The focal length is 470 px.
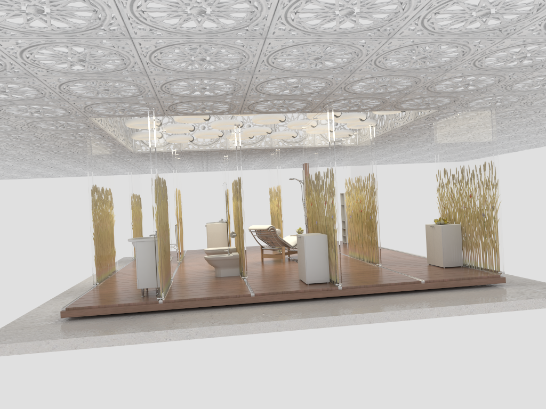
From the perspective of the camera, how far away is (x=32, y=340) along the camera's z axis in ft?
17.4

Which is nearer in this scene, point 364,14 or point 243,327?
point 364,14

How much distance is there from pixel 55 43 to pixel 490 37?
4.21 metres

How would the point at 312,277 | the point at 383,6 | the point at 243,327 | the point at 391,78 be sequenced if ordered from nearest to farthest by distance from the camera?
the point at 383,6, the point at 243,327, the point at 391,78, the point at 312,277

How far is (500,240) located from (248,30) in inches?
200

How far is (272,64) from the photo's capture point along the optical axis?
530 cm

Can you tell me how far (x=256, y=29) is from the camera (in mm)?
4279

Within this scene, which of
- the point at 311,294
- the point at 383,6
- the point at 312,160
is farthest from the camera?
the point at 312,160

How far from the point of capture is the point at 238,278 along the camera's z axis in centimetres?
807

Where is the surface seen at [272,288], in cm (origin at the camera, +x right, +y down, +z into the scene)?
(0, 123, 686)

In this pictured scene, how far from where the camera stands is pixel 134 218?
40.4 feet

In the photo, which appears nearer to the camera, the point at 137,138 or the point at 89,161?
the point at 89,161

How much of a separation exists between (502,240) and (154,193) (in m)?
5.14

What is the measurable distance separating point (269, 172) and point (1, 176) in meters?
10.6

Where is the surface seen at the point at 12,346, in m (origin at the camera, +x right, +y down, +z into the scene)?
(-2.87, 1.57, 5.21)

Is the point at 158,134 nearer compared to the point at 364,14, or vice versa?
the point at 364,14

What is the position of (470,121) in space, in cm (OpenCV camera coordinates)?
(318, -135, 764)

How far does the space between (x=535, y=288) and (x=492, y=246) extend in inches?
33.0

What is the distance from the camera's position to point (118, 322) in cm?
596

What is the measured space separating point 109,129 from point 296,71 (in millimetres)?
5200

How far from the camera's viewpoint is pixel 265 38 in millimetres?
4514

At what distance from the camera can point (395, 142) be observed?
13.1 metres

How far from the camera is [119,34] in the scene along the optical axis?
420 centimetres
